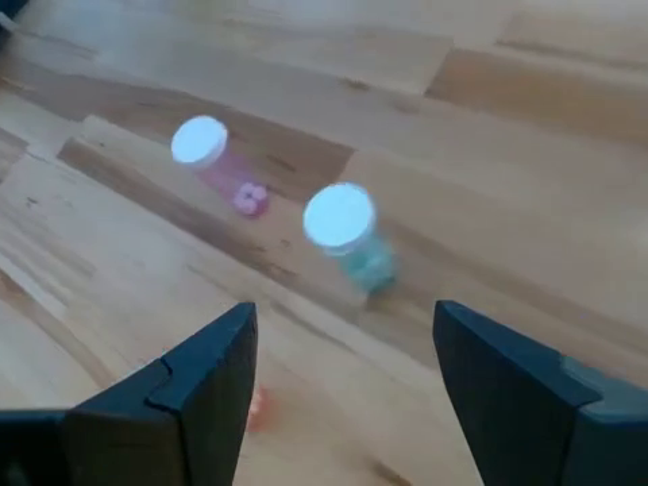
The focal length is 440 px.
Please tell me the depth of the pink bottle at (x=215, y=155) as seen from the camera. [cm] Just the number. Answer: 20.3
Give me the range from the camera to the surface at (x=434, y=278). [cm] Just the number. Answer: 20.8
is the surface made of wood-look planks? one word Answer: yes
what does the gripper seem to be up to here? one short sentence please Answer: it seems to be moving over a wooden surface, maybe to pick up a small bottle.
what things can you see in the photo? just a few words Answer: two white-capped bottles, gripper fingers, reddish object, wooden surface
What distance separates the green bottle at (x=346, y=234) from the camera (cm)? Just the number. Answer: 16.2
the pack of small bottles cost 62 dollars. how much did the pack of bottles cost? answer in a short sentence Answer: the pack cost 62 dollars.
